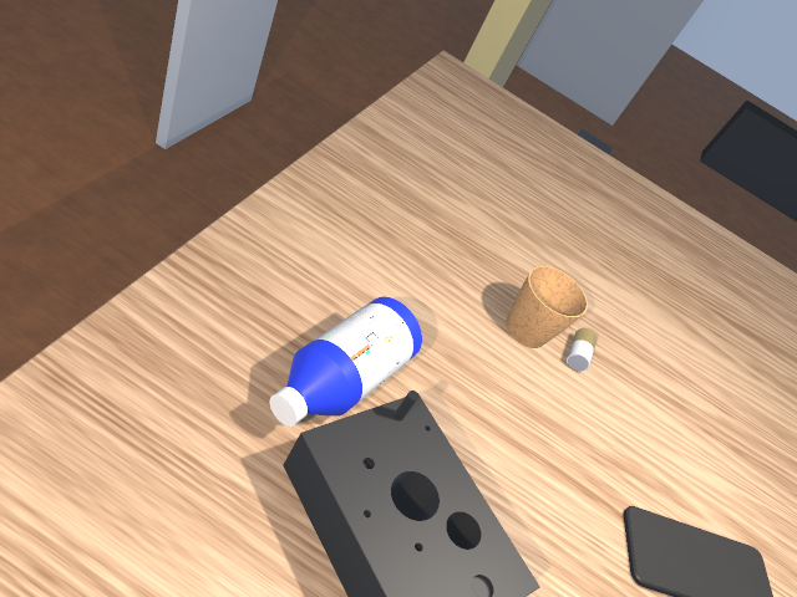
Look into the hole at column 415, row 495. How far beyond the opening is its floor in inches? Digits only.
2
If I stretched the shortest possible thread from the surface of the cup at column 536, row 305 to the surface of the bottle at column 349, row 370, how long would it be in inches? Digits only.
6
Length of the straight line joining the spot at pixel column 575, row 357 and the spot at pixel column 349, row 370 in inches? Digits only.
12
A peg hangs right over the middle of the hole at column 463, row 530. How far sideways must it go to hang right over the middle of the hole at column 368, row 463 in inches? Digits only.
3
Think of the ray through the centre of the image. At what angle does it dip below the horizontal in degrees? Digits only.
43
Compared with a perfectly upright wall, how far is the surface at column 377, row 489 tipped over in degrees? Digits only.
90
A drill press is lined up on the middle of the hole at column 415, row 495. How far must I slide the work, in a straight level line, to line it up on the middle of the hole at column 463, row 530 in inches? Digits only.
2
